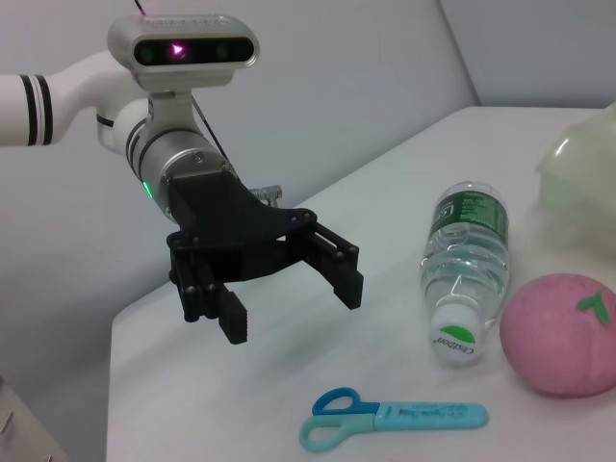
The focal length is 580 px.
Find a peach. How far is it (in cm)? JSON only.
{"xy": [561, 333], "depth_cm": 29.4}
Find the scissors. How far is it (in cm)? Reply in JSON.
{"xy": [391, 418], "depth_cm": 35.2}
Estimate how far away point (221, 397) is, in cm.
47.6
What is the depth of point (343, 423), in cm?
37.1
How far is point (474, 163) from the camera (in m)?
0.667
